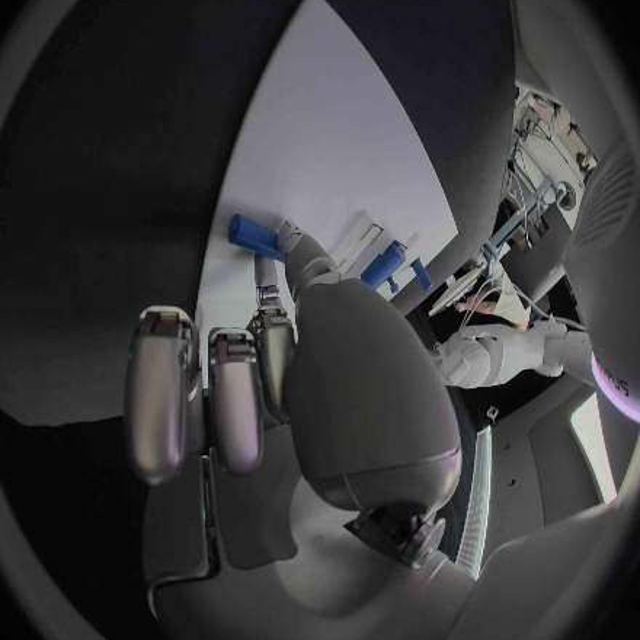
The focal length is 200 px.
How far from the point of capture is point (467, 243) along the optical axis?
17.16 inches

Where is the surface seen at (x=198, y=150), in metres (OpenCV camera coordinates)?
(-0.056, -0.063, 0.066)

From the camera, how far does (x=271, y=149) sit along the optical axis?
82 mm

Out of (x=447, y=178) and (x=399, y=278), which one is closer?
(x=447, y=178)

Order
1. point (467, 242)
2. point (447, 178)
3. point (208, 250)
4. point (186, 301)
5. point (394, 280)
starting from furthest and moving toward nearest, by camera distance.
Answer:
point (467, 242)
point (394, 280)
point (447, 178)
point (186, 301)
point (208, 250)

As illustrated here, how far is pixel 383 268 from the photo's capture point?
0.194 meters

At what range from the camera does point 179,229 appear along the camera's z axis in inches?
3.55

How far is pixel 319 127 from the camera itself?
0.084 metres

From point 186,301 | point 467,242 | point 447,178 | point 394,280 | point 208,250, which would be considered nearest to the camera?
point 208,250

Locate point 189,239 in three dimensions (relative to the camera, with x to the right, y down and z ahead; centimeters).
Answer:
(-7.9, -3.9, 9.9)

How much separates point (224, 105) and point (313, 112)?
0.142ft

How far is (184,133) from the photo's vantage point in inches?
2.23

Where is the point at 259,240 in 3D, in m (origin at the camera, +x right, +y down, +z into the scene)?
(-0.037, -0.039, 0.112)

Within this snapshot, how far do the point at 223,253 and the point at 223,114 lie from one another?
73 millimetres

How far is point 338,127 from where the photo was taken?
8.8cm

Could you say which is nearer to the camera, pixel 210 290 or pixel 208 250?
pixel 208 250

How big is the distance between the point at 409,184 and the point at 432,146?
0.036 m

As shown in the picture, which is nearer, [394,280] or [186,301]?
[186,301]

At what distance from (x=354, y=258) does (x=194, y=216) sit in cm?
13.9

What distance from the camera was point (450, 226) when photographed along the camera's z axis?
0.900 feet

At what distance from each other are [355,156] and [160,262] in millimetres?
138

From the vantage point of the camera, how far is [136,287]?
97mm
